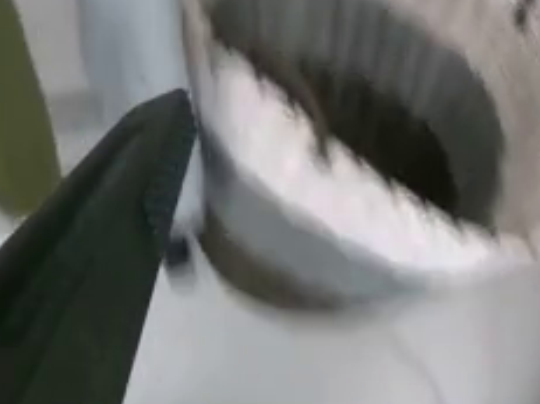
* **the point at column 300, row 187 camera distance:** 0.733 m.
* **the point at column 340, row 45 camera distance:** 1.038 m.
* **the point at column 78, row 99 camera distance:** 1.157 m.
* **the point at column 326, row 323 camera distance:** 1.084 m.
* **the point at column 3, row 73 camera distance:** 0.607 m.
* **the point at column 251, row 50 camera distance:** 1.057 m.
